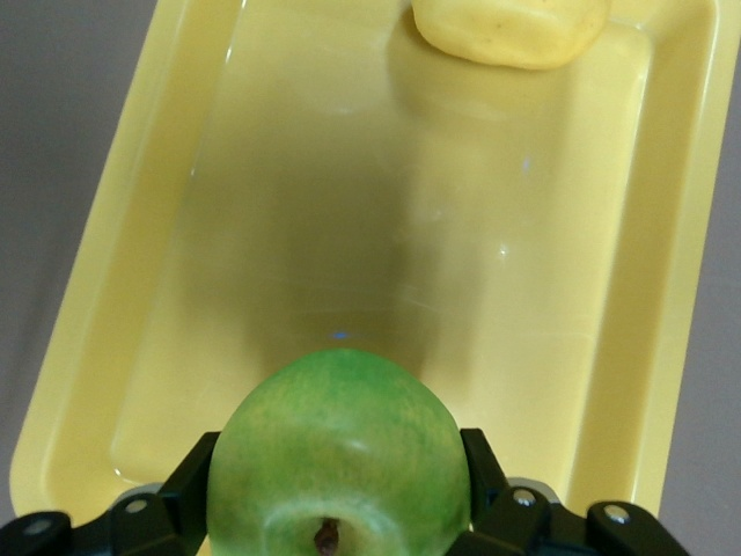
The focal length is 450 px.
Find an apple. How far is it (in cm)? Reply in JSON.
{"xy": [338, 460], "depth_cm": 11.6}
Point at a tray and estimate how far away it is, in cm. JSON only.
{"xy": [322, 182], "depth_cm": 22.2}
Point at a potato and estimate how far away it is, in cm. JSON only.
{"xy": [518, 34], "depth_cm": 20.7}
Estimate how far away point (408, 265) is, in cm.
22.0
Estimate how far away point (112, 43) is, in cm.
22.6
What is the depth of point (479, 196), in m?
0.225
